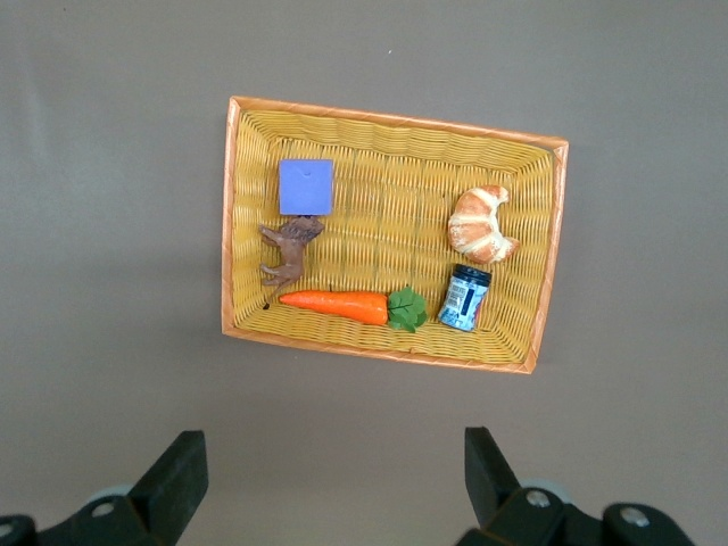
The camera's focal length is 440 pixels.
1. What's the distance from my viewpoint to point (360, 67), in centimetres? Just the number.
55.2
2. Depth reading at point (208, 342), in centimetres? Just the number.
60.5
3. How far away from the viewer does point (35, 217) sit, in centimetres? Just the number.
58.1
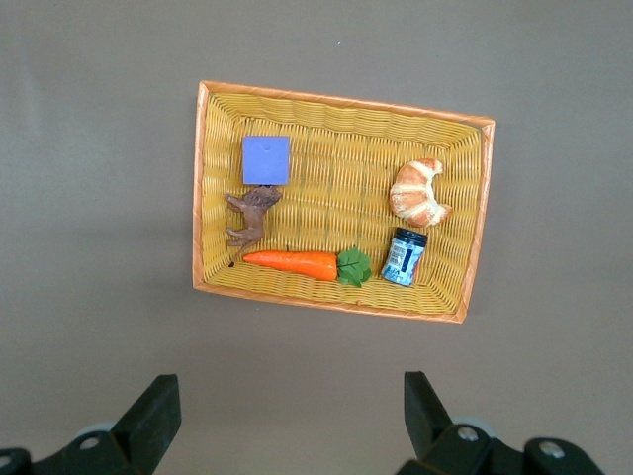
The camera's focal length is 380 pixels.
4. What's the distance from my viewpoint to point (130, 291), in centimetres? Just the number.
60.4
5. Depth reading at point (456, 27), in centimetres? Just the number.
54.2
6. How far away from the viewer does point (534, 245) sit, in centimetres? Just the number.
59.0
